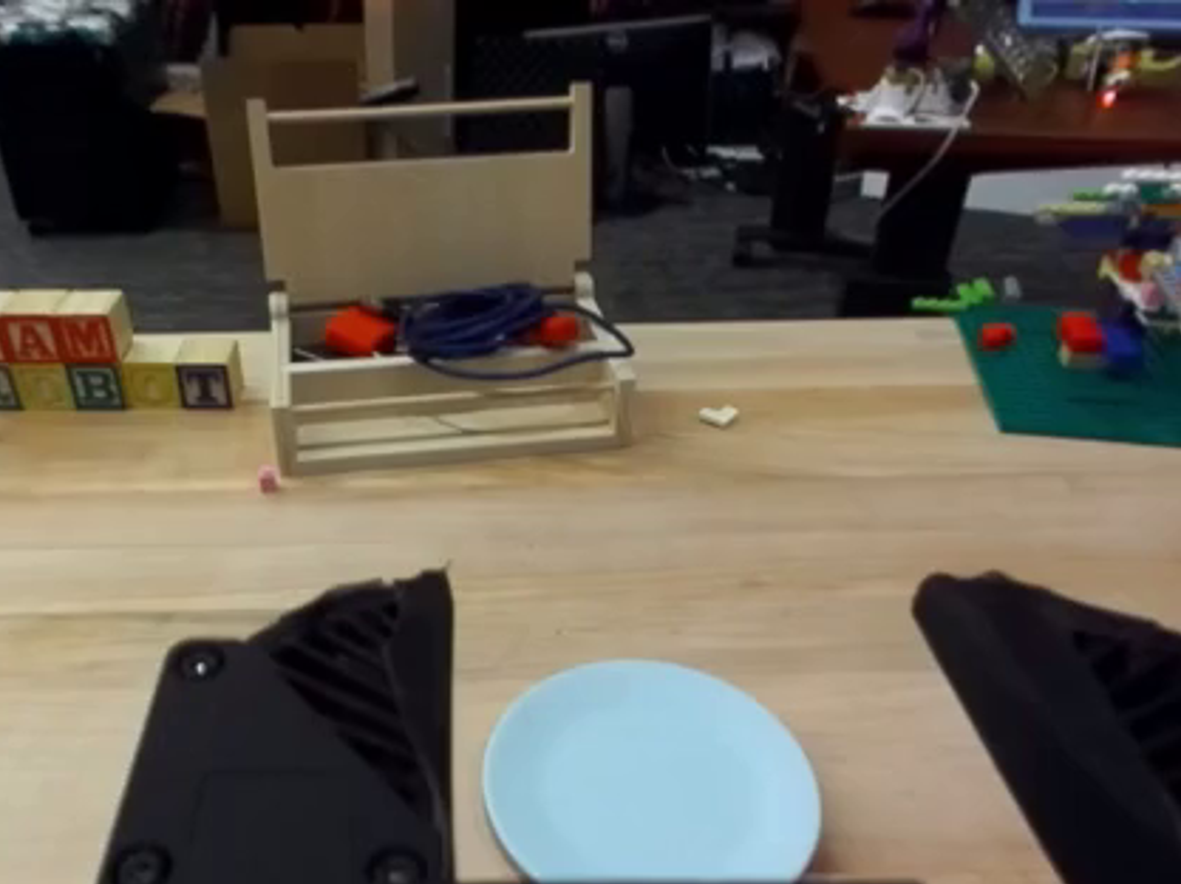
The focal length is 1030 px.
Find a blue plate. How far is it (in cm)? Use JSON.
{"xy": [647, 783], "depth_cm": 36.2}
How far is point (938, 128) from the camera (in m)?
1.31
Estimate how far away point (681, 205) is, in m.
3.23
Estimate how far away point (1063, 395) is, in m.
0.57
